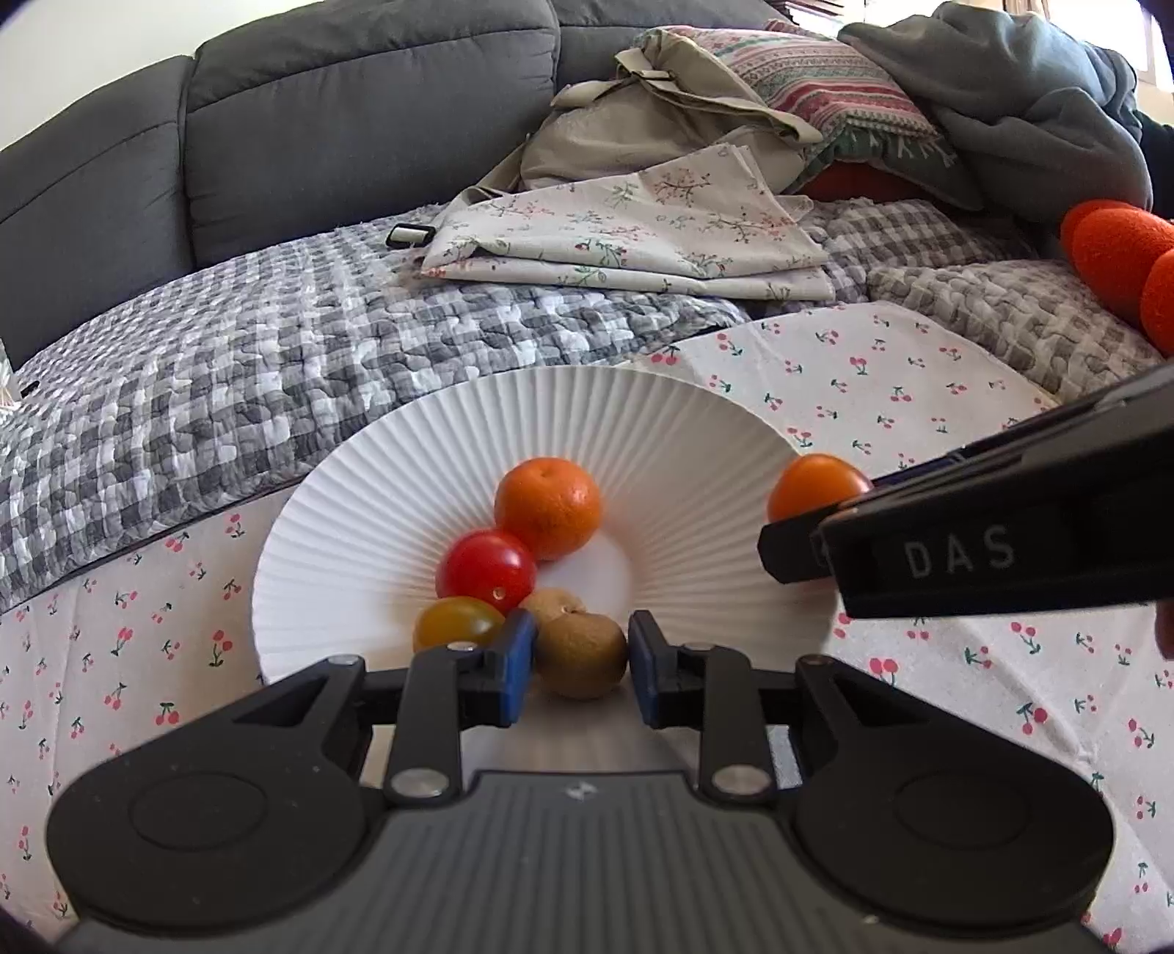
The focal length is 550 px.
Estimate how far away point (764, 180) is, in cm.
47.2
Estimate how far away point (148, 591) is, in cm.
22.6
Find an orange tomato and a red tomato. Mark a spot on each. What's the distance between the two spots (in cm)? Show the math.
Orange tomato: at (817, 486), depth ≈ 15.1 cm
Red tomato: at (486, 566), depth ≈ 18.6 cm
Gap across the image ≈ 10.6 cm
Depth gap = 18.6 - 15.1 = 3.5 cm
Total distance = √(gap across the image² + depth gap²) = √(10.6² + 3.5²) = 11.2 cm
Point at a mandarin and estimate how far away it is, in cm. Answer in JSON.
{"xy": [549, 507], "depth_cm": 20.4}
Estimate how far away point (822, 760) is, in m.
0.068
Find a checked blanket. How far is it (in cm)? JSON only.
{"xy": [257, 368], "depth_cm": 29.0}
